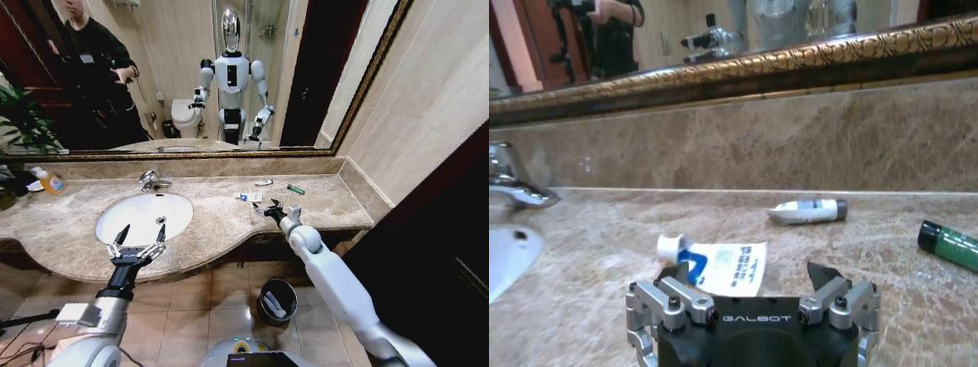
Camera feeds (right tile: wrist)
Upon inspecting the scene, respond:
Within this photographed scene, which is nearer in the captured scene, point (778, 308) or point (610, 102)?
point (778, 308)

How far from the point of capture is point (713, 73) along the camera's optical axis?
0.410m

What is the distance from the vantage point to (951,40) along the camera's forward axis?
0.996ft

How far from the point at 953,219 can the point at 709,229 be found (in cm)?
32.3

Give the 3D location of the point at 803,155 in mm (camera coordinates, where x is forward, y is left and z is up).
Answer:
(411, -113, 41)

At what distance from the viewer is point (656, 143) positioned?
500 mm

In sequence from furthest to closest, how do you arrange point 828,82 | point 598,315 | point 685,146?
point 685,146
point 828,82
point 598,315

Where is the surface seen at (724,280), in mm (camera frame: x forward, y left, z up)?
(278, 12, -76)

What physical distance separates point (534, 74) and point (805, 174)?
2622 mm

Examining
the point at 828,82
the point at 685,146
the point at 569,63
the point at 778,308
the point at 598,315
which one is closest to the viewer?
the point at 778,308

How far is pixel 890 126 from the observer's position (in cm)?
35.9

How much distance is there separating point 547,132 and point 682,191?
1.213 ft

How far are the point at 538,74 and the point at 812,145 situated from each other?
8.709ft

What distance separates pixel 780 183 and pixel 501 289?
429 millimetres

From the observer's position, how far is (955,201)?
1.105 ft

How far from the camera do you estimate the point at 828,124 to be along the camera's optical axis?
38.6cm

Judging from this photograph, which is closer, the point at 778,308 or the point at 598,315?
the point at 778,308

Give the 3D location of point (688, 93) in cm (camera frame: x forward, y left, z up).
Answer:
(44.7, 8.4, 12.9)

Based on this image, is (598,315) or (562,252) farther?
(562,252)

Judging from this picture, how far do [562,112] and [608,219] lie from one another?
0.256 m

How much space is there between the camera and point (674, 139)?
1.592 feet

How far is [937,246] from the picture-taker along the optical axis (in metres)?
0.264

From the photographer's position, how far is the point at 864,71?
35.0 centimetres
